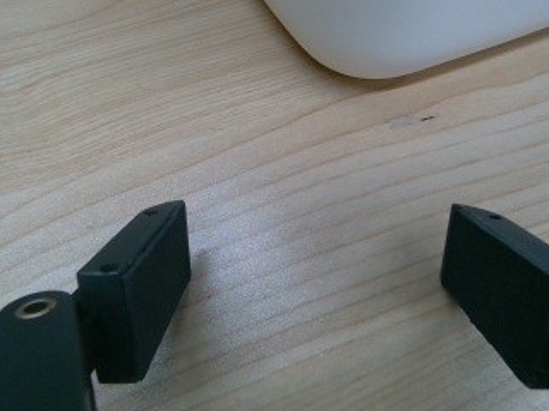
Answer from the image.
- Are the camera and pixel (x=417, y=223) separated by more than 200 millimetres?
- No.
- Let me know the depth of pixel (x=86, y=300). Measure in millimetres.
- 62 millimetres.
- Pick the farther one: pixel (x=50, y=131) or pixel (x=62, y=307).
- Pixel (x=50, y=131).
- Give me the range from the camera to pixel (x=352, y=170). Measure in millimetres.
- 125 millimetres.
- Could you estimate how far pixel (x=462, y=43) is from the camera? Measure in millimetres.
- 127 millimetres.
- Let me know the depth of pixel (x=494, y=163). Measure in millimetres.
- 125 millimetres.
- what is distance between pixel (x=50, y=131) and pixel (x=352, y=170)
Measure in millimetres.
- 108 millimetres.
